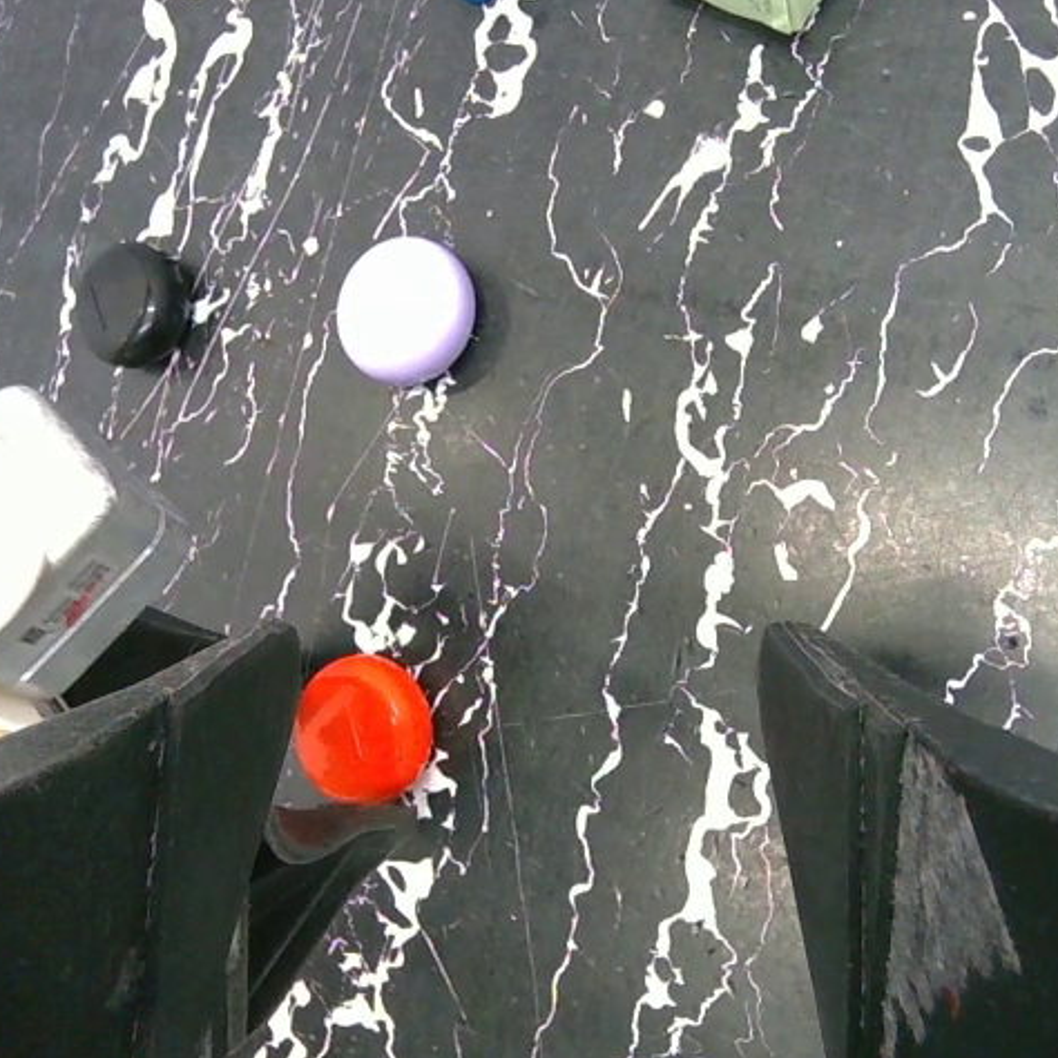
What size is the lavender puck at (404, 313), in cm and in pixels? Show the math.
True span: about 4.9 cm
Edge pixels: (372, 379), (439, 245)
Span in pixels = sqrt((439 - 372)^2 + (379 - 245)^2) = 150 px
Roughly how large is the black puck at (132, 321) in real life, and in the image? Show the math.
True span: about 4.8 cm
Edge pixels: (123, 368), (149, 245)
Span in pixels = sqrt((149 - 123)^2 + (368 - 245)^2) = 126 px
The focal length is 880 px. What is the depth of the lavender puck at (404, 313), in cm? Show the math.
Distance = focal length * true span / span in pixels = 880 * 4.9 / 150 = 28.7 cm
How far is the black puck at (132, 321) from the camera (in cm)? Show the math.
Distance = focal length * true span / span in pixels = 880 * 4.8 / 126 = 33.5 cm
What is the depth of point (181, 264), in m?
0.352
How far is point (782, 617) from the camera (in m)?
0.253
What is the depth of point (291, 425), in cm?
32.5
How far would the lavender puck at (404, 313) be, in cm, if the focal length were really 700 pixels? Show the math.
Distance = focal length * true span / span in pixels = 700 * 4.9 / 150 = 22.9 cm
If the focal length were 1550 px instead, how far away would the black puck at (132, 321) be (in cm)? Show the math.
Distance = focal length * true span / span in pixels = 1550 * 4.8 / 126 = 59.0 cm
